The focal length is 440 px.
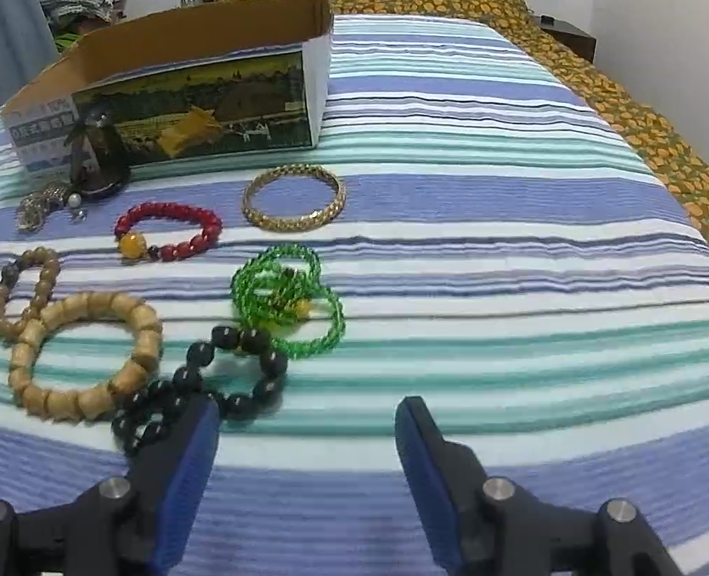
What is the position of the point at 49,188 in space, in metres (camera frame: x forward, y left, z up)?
(0.294, 0.257, 0.086)

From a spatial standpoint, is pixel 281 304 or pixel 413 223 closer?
pixel 281 304

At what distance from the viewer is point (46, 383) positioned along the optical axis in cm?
17.7

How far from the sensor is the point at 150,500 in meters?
0.07

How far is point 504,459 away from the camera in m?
0.16

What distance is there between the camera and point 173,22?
0.39 metres

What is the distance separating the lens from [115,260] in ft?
0.79

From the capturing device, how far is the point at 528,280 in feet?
0.74

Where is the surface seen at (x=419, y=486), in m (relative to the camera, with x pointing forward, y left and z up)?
(0.091, -0.016, -0.045)

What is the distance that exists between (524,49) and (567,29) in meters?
0.94

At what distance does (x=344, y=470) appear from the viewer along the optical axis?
0.511 feet

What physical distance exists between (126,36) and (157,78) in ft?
0.73

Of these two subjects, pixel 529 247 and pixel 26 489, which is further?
pixel 529 247

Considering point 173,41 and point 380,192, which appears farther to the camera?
point 173,41

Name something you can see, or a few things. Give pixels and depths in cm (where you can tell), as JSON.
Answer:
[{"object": "black bead bracelet", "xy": [201, 388]}, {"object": "brown bead bracelet", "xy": [25, 289]}, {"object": "open cardboard box", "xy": [201, 106], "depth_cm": 28.6}, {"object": "light wooden bead bracelet", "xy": [85, 359]}, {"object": "gold bangle", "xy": [294, 197]}, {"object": "red bead bracelet", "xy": [169, 229]}]

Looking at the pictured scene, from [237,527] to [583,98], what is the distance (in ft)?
4.66

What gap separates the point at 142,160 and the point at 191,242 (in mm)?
135

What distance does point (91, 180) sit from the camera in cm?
28.4
